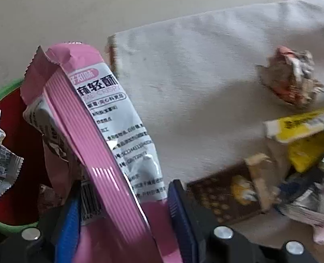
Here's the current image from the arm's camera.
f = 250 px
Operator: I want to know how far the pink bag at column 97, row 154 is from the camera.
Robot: 10.6 centimetres
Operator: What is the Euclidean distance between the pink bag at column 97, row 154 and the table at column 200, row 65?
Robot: 24.9 centimetres
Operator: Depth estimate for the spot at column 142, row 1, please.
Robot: 51.8 centimetres
